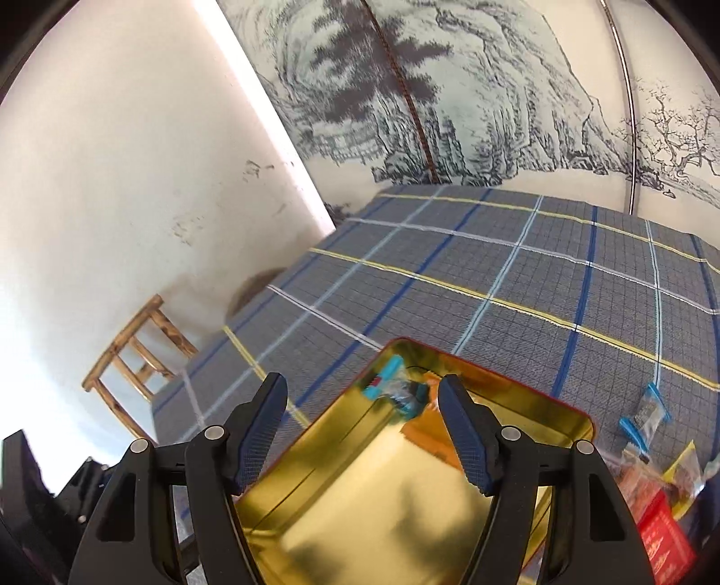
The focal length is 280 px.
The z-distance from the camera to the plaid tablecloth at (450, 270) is 33.8 cm.
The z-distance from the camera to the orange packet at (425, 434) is 19.2 cm.
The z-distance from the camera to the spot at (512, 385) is 16.1 cm.
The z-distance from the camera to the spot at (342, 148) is 73.6 cm.
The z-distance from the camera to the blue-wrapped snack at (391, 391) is 21.0 cm.
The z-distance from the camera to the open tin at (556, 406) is 13.7 cm.
